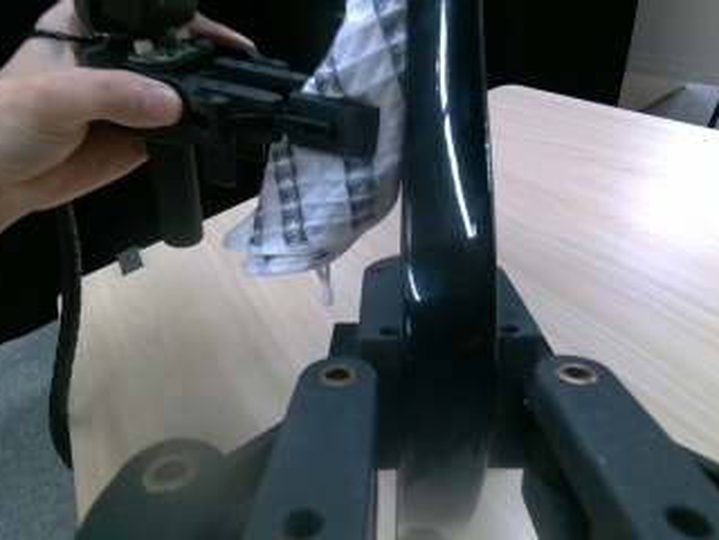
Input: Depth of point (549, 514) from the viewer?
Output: 2.6 in.
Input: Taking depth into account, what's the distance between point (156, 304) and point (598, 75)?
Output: 48.9 in.
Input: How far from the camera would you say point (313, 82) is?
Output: 8.2 in.
